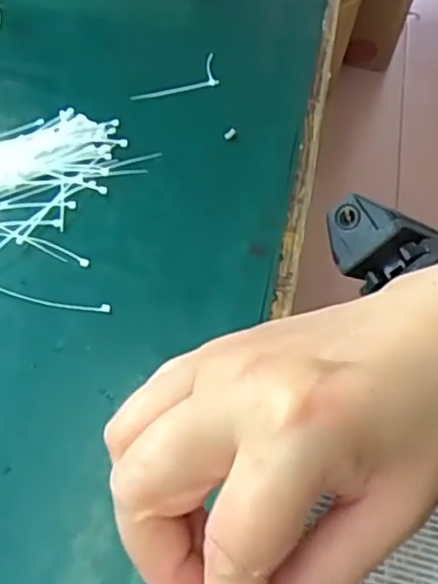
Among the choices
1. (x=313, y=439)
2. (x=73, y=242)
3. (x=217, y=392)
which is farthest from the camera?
(x=73, y=242)

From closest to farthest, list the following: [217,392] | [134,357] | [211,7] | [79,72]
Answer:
1. [217,392]
2. [134,357]
3. [79,72]
4. [211,7]

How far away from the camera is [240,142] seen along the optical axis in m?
0.49

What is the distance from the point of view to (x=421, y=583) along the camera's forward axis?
0.791 ft

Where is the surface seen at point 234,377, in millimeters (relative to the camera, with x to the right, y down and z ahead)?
(5, 25, 199)

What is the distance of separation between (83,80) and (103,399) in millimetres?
279

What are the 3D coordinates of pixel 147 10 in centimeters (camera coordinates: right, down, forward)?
(-6.6, -26.1, 60.5)

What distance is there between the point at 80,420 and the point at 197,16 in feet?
1.39

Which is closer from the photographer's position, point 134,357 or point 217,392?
point 217,392

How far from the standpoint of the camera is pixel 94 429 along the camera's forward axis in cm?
34.1

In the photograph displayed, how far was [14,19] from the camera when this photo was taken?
562mm

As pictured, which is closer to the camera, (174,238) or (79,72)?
(174,238)

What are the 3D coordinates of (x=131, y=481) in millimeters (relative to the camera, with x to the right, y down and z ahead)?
(-25, 53, 190)

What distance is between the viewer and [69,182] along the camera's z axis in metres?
0.44

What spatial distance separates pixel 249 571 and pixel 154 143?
0.35 meters

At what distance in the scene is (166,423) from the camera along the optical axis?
19.6 centimetres

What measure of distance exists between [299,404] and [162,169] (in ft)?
1.04

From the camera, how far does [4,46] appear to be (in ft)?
1.72

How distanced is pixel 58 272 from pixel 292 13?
16.06 inches

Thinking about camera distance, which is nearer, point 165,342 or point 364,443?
point 364,443

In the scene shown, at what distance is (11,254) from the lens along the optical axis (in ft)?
1.31

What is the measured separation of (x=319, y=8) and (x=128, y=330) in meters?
0.46

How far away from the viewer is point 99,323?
379 millimetres
